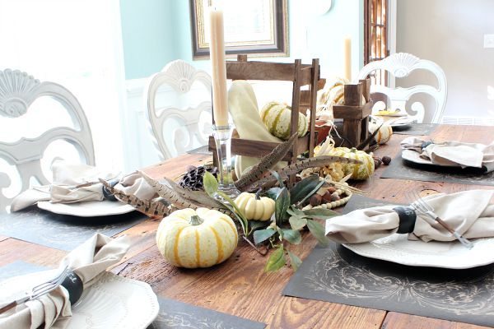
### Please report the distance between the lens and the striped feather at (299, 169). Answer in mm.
about 1628 mm

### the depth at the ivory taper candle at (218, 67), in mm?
about 1588 mm

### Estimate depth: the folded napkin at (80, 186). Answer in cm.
about 181.6 cm

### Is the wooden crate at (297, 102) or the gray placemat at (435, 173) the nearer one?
the wooden crate

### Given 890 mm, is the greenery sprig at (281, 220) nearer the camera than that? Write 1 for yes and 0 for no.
0

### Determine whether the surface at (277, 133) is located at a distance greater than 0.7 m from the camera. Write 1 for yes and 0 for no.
1

